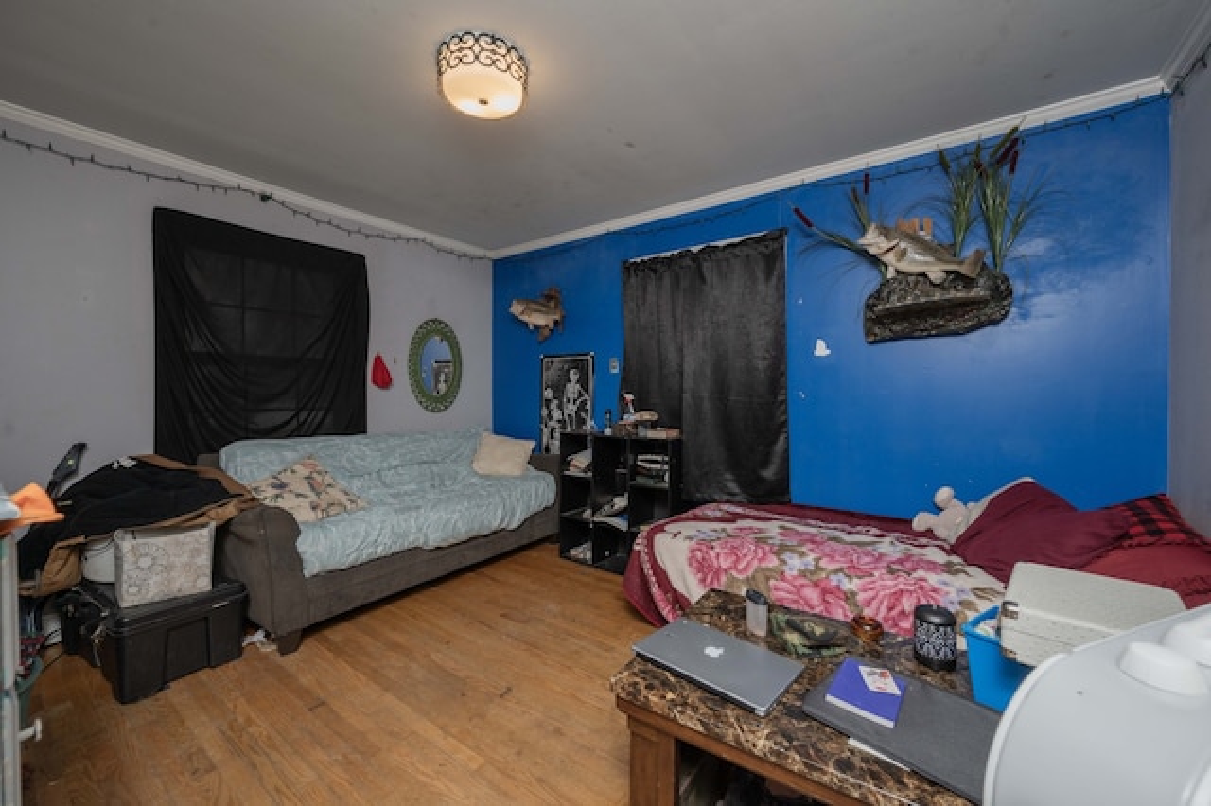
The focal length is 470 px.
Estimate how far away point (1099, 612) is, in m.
0.89
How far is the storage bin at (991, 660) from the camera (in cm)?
98.0
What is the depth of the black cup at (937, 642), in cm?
114.6
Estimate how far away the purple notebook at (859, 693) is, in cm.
101.8
